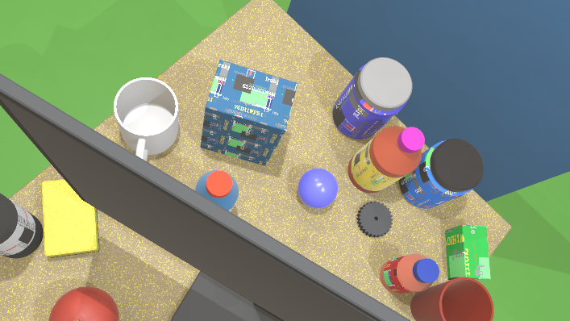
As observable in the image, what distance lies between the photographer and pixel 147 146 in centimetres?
71.2

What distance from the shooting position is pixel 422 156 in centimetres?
73.6

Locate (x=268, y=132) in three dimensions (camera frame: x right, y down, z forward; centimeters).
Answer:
(-2.0, -3.4, 64.6)

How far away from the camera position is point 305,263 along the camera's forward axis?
0.278 metres

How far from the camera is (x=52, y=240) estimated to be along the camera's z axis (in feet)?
2.200

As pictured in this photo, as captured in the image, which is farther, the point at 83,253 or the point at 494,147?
the point at 494,147

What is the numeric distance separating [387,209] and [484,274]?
15.7cm

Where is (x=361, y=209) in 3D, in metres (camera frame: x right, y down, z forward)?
(0.112, 0.071, 0.780)

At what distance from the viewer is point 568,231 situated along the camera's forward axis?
1612mm

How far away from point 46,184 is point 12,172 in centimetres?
77.7

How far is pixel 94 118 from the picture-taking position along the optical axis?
1437 millimetres

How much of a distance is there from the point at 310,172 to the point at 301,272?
1.527 feet

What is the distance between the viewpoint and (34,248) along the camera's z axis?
0.679 metres

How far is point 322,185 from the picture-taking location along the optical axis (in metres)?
0.725

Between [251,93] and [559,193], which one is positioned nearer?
[251,93]

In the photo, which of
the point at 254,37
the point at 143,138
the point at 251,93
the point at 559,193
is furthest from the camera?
the point at 559,193

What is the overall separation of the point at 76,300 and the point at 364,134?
442 mm
